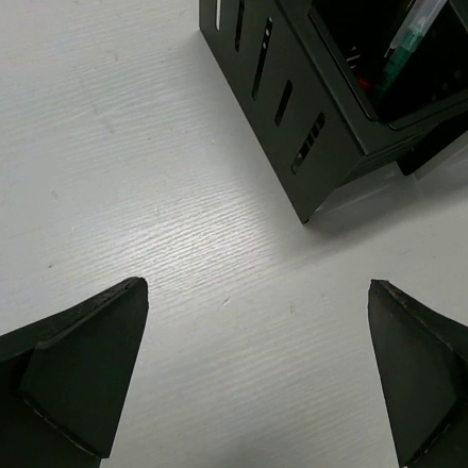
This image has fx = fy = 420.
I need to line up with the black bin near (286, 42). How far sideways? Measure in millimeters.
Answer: right by 13 mm
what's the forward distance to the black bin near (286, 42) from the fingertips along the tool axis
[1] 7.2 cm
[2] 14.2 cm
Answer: [2] 14.2 cm
